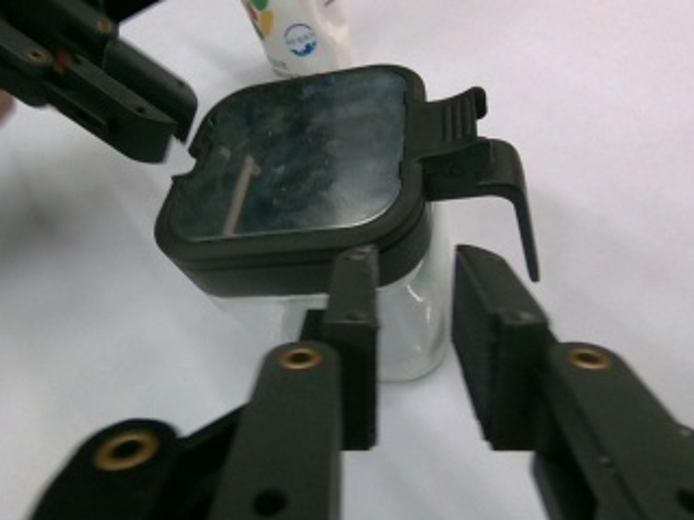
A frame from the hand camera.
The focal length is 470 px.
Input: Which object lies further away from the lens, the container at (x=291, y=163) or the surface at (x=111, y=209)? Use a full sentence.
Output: As for the container at (x=291, y=163) and the surface at (x=111, y=209), the farther away is the surface at (x=111, y=209).
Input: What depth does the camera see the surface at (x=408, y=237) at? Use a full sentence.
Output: From the look of it, the surface at (x=408, y=237) is 111 mm from the camera.
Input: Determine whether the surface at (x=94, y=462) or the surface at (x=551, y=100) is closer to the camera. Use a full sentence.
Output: In the depth comparison of the surface at (x=94, y=462) and the surface at (x=551, y=100), the closer one is the surface at (x=94, y=462).
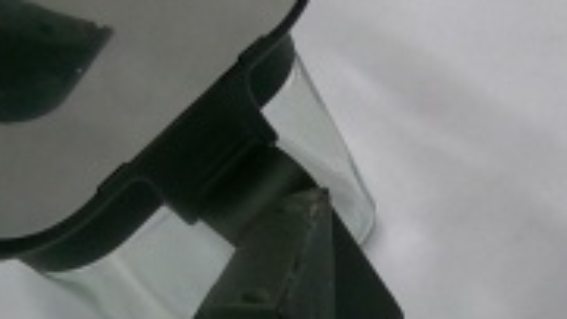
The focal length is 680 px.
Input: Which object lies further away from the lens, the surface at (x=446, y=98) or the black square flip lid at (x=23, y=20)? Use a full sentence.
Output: As for the surface at (x=446, y=98) and the black square flip lid at (x=23, y=20), the farther away is the surface at (x=446, y=98).
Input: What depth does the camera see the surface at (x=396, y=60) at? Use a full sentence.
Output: From the look of it, the surface at (x=396, y=60) is 236 mm from the camera.
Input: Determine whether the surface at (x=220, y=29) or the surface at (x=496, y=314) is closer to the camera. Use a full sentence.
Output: In the depth comparison of the surface at (x=220, y=29) and the surface at (x=496, y=314), the closer one is the surface at (x=220, y=29).
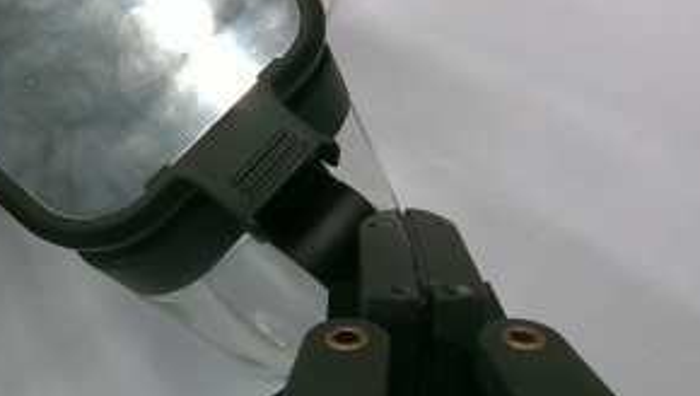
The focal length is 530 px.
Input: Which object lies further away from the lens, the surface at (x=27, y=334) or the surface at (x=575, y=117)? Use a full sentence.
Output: As for the surface at (x=27, y=334) and the surface at (x=575, y=117), the farther away is the surface at (x=27, y=334).
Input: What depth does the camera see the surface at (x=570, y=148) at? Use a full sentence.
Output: From the look of it, the surface at (x=570, y=148) is 181 mm from the camera.
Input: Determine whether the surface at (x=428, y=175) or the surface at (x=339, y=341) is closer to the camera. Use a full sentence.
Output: In the depth comparison of the surface at (x=428, y=175) and the surface at (x=339, y=341), the closer one is the surface at (x=339, y=341).
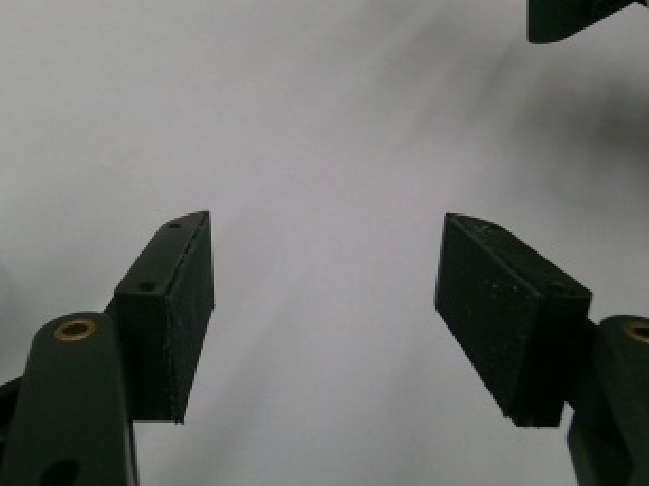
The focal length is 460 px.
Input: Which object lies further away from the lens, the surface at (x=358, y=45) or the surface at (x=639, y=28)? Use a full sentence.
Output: As for the surface at (x=358, y=45) and the surface at (x=639, y=28), the farther away is the surface at (x=639, y=28).
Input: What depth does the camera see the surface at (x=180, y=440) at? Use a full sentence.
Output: From the look of it, the surface at (x=180, y=440) is 148 mm from the camera.
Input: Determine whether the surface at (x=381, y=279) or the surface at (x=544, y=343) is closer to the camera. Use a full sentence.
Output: In the depth comparison of the surface at (x=381, y=279) and the surface at (x=544, y=343), the closer one is the surface at (x=544, y=343).
